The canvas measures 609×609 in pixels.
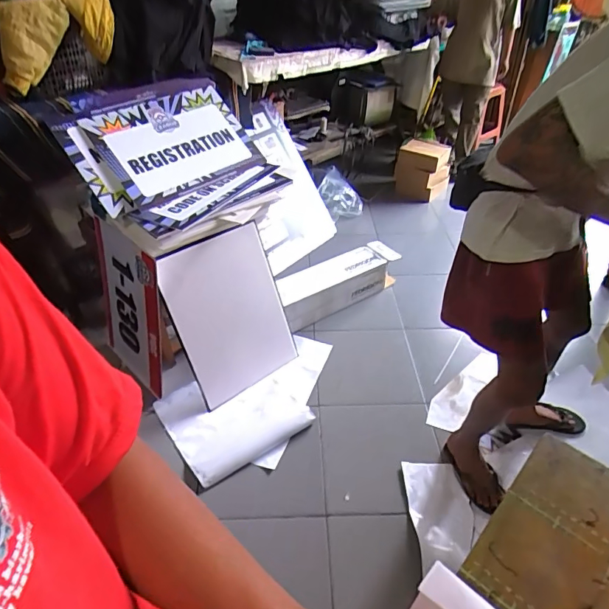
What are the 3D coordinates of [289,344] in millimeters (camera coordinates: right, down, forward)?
(-59, 153, 1722)

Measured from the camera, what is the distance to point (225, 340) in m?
1.624

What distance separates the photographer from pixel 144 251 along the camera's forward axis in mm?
1412

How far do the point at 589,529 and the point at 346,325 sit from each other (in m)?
1.552

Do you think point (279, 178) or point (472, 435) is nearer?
point (472, 435)

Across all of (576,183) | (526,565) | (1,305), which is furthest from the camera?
(576,183)

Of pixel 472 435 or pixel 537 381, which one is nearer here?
pixel 537 381

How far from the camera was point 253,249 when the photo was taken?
163.1 centimetres

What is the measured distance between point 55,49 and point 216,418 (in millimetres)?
1352

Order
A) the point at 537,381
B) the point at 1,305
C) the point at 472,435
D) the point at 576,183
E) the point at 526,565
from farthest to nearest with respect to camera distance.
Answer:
the point at 472,435 > the point at 537,381 > the point at 576,183 > the point at 526,565 > the point at 1,305

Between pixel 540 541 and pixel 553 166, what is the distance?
1.621ft

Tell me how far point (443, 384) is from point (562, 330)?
1.966 ft

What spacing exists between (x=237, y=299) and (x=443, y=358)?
2.841ft

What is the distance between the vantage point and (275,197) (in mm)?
1628

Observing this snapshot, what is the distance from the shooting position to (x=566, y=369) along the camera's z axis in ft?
6.033

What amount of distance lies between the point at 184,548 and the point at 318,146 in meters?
2.623

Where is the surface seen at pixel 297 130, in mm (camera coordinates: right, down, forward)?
(-44, -1056, 2687)

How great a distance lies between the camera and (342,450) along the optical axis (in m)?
1.549

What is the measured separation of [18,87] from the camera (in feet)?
4.525

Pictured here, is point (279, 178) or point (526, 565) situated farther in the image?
point (279, 178)

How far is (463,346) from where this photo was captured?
1.868 m

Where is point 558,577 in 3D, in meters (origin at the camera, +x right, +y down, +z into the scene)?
(0.229, 0.246, 0.416)

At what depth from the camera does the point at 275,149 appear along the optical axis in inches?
90.99
